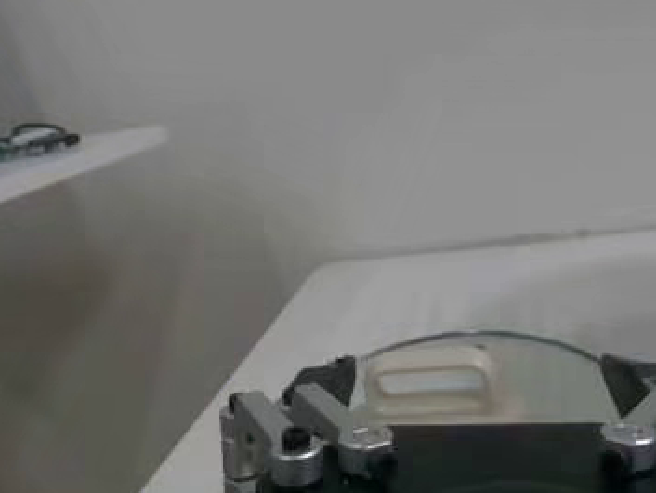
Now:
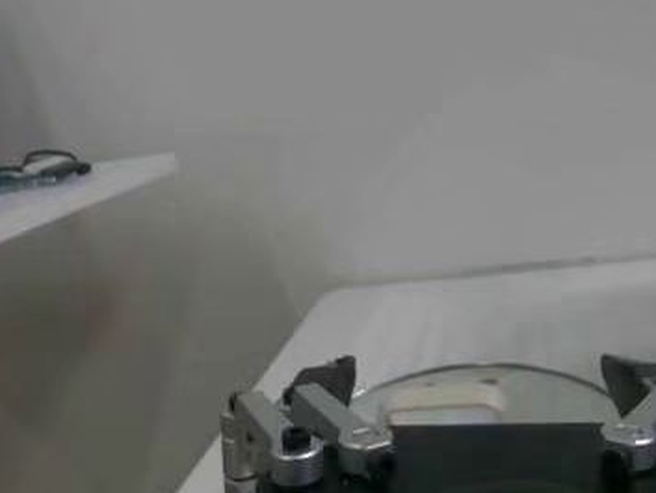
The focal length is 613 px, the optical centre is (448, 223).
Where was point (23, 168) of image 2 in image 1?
[10, 139]
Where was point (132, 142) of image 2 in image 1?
[122, 115]
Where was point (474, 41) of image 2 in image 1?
[466, 11]
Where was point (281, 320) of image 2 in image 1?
[274, 294]
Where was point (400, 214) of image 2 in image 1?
[392, 187]
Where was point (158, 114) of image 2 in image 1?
[148, 87]
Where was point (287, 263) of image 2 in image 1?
[279, 237]
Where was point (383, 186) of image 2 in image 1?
[375, 159]
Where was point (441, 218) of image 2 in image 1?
[433, 191]
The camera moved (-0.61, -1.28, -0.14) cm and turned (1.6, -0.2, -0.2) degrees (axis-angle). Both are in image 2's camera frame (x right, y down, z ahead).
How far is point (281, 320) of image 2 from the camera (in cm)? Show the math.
Same point in image 1: (274, 294)
Lens distortion: small
With the camera's turn undone = (274, 294) rotated by (-1.6, 0.2, 0.2) degrees = (275, 311)
Parallax in y = 311 - 320 = -9 px, too small to triangulate
Depth: about 80.7 cm
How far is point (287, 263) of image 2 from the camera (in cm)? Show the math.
Same point in image 1: (279, 237)
Lens distortion: small
With the camera's turn undone = (279, 237) rotated by (-1.6, 0.2, 0.2) degrees = (281, 254)
Parallax in y = 254 - 263 = -9 px, too small to triangulate
Depth: about 78.2 cm
